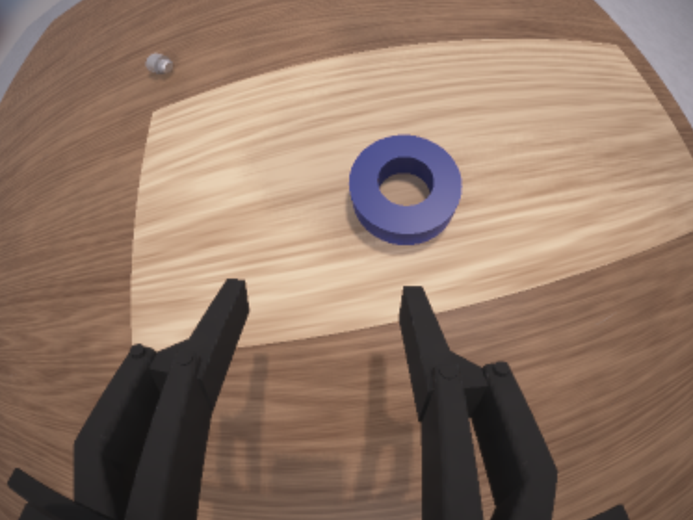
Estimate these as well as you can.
Distance between the spot at (x=690, y=114) and the plug seen at (x=158, y=64) please
Give it in millimeters. Return JSON. Answer: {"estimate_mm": 1918}
What is the distance between the camera and the spot at (x=156, y=13), in millimeters? Return JSON. Answer: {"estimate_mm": 323}
Along the viewing direction, how far away is the plug seen at (x=158, y=64), in millimeters? Return JSON. Answer: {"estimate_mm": 253}
Give the depth of the spot at (x=690, y=114) relative to the camera. Give it in millimeters. Return JSON. Answer: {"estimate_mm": 816}
Checking: how far is the spot at (x=134, y=260) from the spot at (x=143, y=333), in millimeters? Return JSON. Answer: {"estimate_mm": 54}
Of the spot at (x=143, y=333) and the spot at (x=23, y=214), which has the smaller depth? Return JSON. Answer: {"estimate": "spot at (x=143, y=333)"}
how far is it the spot at (x=156, y=13) to the spot at (x=23, y=214)
Give it in millimeters. Return JSON. Answer: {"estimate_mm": 325}
If you measured from the camera, would the spot at (x=218, y=361) or the spot at (x=134, y=260) be closer? Return JSON. Answer: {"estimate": "spot at (x=218, y=361)"}
